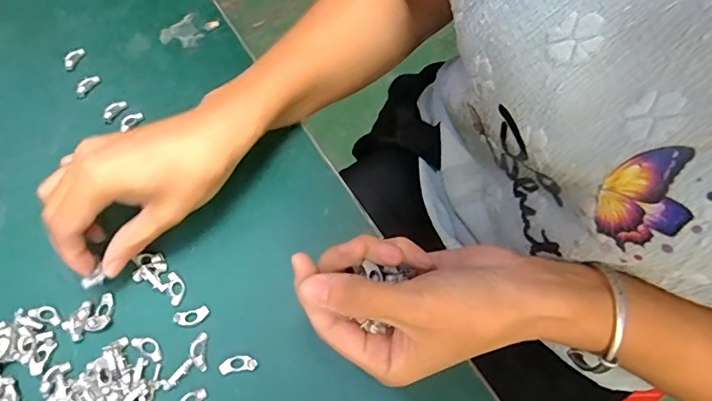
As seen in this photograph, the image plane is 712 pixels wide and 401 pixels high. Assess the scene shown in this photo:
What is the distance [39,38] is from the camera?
40.0cm

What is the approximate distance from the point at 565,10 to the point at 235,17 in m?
1.346

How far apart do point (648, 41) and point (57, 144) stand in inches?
14.96

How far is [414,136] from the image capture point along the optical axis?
18.09 inches

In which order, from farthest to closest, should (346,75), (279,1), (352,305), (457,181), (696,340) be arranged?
(279,1), (457,181), (346,75), (696,340), (352,305)

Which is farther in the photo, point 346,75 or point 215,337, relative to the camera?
point 346,75

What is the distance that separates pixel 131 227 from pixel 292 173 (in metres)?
0.111

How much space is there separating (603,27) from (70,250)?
0.294m

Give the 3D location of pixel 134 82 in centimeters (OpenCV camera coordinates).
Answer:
(-17.0, -9.1, 37.4)

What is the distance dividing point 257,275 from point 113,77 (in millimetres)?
201

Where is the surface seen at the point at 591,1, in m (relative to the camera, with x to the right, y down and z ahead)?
(0.102, -0.086, 0.210)

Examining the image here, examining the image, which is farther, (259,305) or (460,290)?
(259,305)

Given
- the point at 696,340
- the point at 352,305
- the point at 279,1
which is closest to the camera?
the point at 352,305

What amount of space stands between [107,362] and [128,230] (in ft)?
0.251

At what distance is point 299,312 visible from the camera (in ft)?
0.986

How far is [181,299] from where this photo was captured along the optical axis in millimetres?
303

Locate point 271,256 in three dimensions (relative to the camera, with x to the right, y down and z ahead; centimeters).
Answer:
(-5.6, 3.6, 31.9)

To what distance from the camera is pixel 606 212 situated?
0.757ft

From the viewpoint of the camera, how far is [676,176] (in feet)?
0.668

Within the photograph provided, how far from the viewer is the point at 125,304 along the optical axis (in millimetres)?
304

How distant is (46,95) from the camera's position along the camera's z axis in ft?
1.240

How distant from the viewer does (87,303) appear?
0.298 meters

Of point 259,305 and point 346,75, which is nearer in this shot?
point 259,305
